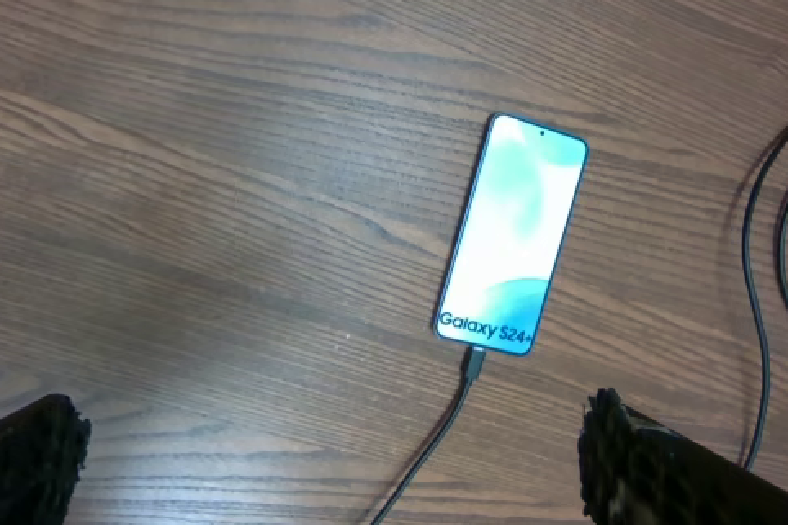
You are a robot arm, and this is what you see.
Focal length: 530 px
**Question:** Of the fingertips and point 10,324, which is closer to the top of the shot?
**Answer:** point 10,324

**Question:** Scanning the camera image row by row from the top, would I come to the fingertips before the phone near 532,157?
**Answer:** no

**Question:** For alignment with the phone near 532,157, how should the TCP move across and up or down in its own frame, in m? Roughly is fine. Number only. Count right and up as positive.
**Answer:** 0.13, -0.04

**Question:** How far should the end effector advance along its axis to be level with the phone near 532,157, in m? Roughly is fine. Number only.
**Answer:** 0.28

